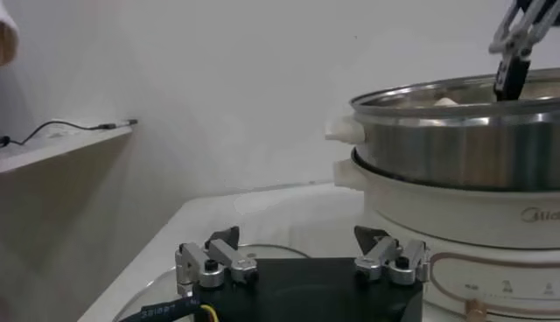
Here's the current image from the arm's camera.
The z-distance from the camera to pixel [307, 239] is 0.48 m.
Along the camera's viewing axis, pixel [44, 201] is 0.77 m out.
The distance between the lens and pixel [456, 35] is 0.59 m.
